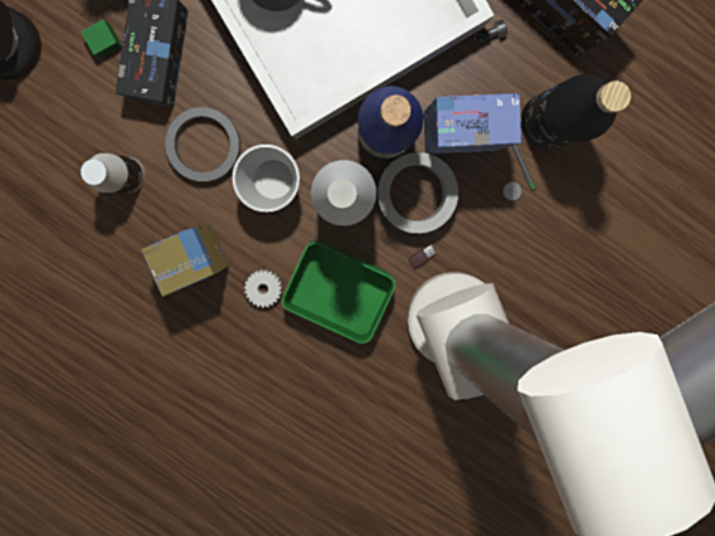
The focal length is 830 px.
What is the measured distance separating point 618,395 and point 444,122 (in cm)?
52.7

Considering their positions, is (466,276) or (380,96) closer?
(380,96)

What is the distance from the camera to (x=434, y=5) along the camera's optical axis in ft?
3.704

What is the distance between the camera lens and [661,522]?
51.1cm

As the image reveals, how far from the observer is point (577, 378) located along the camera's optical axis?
1.737 feet

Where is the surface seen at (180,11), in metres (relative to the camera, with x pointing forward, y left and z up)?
(1.088, 0.231, 0.334)

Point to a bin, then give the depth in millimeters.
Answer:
[339, 291], 1165 millimeters

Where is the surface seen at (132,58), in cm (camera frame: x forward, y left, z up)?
(106.7, 28.8, 26.8)

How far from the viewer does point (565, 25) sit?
3.517 ft

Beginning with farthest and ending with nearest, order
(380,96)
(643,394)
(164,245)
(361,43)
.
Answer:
(361,43)
(164,245)
(380,96)
(643,394)

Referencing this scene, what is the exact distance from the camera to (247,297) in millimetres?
1148

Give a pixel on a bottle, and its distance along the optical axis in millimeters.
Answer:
[113,173], 1028 millimeters

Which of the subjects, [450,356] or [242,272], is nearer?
[450,356]

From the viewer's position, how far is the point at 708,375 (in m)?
0.544

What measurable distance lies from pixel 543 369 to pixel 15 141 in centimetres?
86.3

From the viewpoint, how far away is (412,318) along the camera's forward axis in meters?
1.136

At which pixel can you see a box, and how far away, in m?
(151, 48), 1.066 m

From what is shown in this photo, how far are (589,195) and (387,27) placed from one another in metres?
0.364

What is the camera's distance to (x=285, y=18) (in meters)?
1.130

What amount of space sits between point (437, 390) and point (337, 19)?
534 mm
